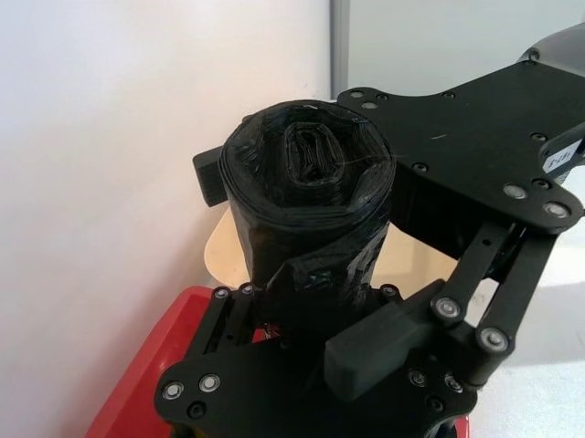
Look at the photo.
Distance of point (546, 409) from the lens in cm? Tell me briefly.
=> In this image, the depth of point (546, 409) is roughly 32.1 cm.
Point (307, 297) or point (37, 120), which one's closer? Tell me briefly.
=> Of point (37, 120) and point (307, 297), nearest the camera position is point (307, 297).
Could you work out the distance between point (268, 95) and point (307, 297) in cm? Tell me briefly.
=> As the crow flies, point (268, 95) to point (307, 297) is 49.5 cm.
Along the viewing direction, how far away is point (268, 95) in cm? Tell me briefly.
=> The camera is separated from point (268, 95) by 55.2 cm.
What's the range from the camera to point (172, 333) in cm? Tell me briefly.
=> The camera is separated from point (172, 333) by 29.4 cm.
